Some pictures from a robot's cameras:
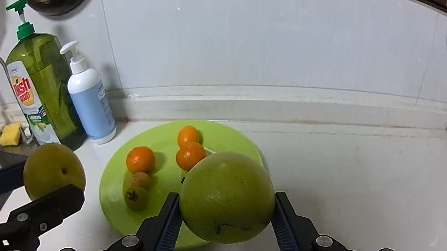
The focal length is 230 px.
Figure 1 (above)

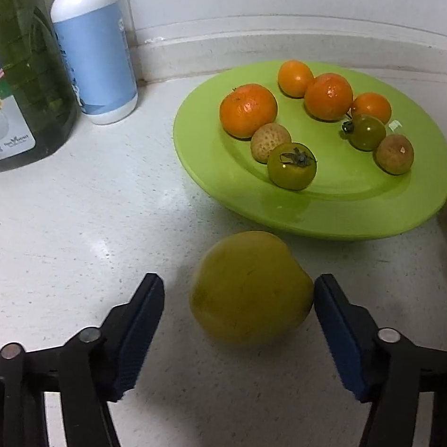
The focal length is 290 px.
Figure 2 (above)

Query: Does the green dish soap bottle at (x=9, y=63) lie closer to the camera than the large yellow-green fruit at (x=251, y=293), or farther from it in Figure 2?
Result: Farther
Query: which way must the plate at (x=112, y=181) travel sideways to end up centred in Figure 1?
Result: Right
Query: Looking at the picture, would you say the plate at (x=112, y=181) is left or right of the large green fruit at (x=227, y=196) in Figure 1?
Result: Left
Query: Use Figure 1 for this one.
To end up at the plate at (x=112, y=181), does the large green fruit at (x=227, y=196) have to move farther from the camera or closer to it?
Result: Farther
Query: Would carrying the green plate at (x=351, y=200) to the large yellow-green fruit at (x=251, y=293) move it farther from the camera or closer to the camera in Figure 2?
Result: Closer
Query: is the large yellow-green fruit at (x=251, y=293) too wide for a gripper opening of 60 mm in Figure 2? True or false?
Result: False
